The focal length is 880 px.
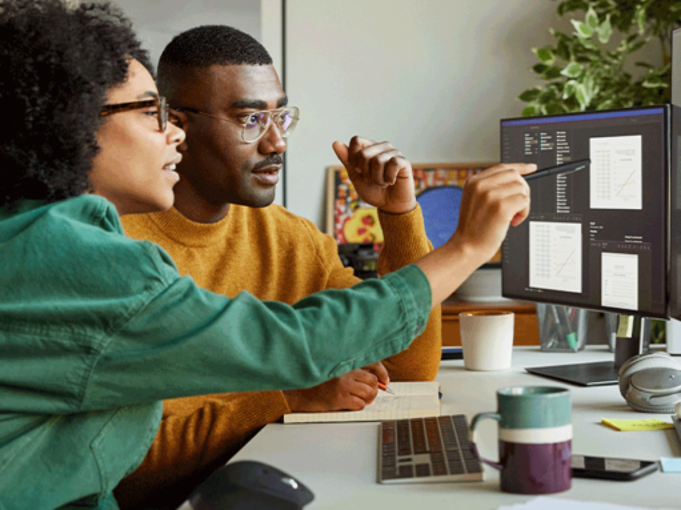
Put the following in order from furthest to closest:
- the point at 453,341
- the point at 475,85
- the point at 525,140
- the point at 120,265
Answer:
the point at 475,85 > the point at 453,341 > the point at 525,140 > the point at 120,265

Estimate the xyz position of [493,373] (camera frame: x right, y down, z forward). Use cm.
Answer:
(27, 21, 155)

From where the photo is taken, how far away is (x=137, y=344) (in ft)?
2.69

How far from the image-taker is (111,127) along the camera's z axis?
1.06 m

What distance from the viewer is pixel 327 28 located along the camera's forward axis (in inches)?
130

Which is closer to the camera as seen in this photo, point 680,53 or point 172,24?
point 680,53

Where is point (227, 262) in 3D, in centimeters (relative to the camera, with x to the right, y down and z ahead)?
(-20, 1, 156)

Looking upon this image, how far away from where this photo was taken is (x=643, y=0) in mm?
2765

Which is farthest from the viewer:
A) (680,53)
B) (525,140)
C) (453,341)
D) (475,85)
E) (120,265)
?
(475,85)

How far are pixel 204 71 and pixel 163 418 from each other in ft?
2.25

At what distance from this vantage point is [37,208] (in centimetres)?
93

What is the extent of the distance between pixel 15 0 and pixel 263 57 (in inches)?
27.4

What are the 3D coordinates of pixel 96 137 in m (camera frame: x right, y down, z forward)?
(-0.29, -0.14, 1.03)

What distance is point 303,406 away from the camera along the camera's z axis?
48.1 inches

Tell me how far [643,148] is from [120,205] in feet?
2.61

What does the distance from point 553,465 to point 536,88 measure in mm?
2323

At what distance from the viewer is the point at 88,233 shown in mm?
851

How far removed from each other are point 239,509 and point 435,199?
2.48 metres

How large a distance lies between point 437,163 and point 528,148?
5.51ft

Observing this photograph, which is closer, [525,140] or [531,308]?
[525,140]

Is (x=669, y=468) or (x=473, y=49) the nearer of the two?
(x=669, y=468)

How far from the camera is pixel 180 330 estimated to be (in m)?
0.82

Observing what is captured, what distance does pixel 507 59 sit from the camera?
3200mm
